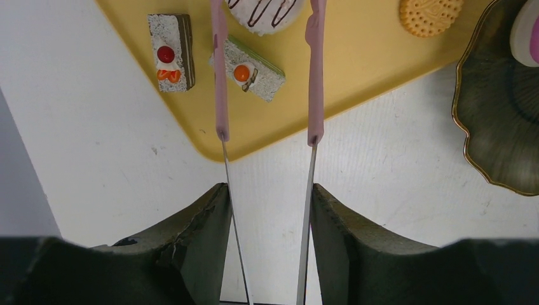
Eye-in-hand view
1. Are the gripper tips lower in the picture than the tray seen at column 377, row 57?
Yes
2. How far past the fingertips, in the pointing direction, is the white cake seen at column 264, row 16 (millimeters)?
144 mm
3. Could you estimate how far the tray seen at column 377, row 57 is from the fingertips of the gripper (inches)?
7.2 in
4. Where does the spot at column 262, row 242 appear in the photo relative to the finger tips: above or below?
Below
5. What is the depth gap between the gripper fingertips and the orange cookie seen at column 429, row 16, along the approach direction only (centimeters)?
15.6 cm
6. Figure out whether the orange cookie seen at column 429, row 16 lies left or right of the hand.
Right
